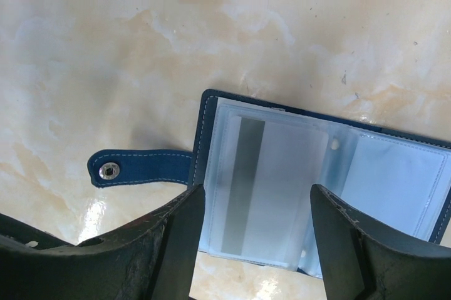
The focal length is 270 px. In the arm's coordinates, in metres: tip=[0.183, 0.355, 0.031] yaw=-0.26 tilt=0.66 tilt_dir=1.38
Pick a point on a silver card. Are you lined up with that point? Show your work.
Silver card: at (268, 181)
Spot straight below the gripper: (258, 183)
Gap right in the picture ≈ 0.006 m
Gap up in the picture ≈ 0.002 m
Picture right, in the arm's axes = (cos(yaw), sin(yaw)) = (cos(-0.26), sin(-0.26)) = (0.966, -0.257)
Picture up, in the arm's axes = (-sin(yaw), cos(yaw)) = (0.257, 0.966)
Move = gap right × picture right + gap up × picture up = 0.006 × (0.966, -0.257) + 0.002 × (0.257, 0.966) = (0.006, 0.000) m
Goal = tip + move = (0.183, 0.355) + (0.006, 0.000) = (0.189, 0.355) m
Distance to move = √(0.006² + 0.000²) = 0.006 m
Lined up (within 0.02 m)? 0.006 < 0.02, so yes
